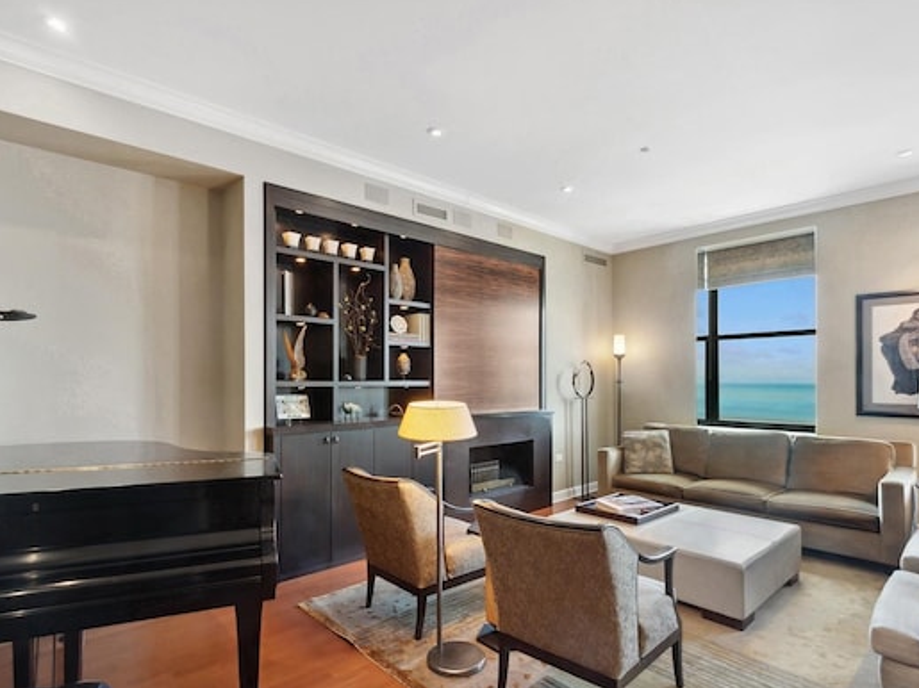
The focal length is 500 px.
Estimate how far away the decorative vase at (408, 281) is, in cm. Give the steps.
Opposite edges: (405, 256), (411, 300)
Actual span ~ 39.6 cm
Span in the image = sqrt((411 - 405)**2 + (300 - 256)**2) = 44 px
Depth = focal length * actual span / span in the image = 500 * 39.6 / 44 = 450.0 cm
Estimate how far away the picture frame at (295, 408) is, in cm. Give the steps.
Opposite edges: (275, 407), (310, 407)
Actual span ~ 26.3 cm
Span in the image = 310 - 275 = 35 px
Depth = focal length * actual span / span in the image = 500 * 26.3 / 35 = 375.7 cm
